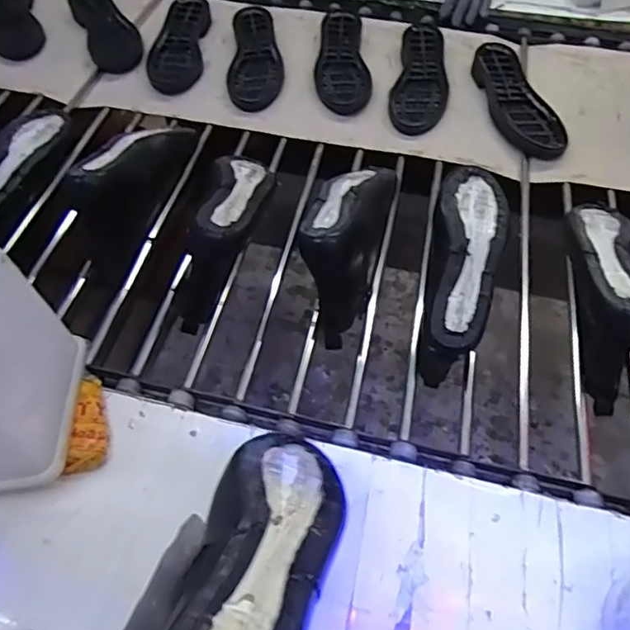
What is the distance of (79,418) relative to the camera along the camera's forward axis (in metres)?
0.540

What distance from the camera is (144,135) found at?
2.480 ft

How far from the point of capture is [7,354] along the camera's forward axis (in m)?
0.462

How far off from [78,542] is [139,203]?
396 millimetres

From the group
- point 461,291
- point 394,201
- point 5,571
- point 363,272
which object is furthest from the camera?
point 394,201

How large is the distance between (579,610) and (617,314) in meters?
0.267

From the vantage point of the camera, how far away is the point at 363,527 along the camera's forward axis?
0.500 meters

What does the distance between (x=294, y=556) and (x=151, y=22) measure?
996mm

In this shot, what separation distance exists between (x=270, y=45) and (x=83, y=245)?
1.568 ft

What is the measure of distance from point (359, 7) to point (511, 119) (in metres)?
0.399

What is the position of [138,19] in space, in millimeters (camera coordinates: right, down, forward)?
(-327, -548, 1025)

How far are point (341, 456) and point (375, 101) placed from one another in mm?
570

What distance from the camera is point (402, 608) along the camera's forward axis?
0.470 meters

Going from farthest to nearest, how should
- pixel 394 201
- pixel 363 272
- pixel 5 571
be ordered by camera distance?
pixel 394 201, pixel 363 272, pixel 5 571

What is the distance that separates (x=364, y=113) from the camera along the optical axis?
0.855 meters

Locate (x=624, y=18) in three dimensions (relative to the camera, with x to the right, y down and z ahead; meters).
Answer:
(0.559, -0.533, 0.956)

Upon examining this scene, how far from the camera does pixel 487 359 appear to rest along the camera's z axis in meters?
0.800

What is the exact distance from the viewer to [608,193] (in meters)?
0.755

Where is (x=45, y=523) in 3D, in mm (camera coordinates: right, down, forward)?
(-223, 172, 508)

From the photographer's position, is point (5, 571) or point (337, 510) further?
point (5, 571)

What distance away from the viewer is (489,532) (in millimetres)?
495

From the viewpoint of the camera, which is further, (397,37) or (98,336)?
(397,37)

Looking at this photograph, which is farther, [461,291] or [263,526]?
[461,291]
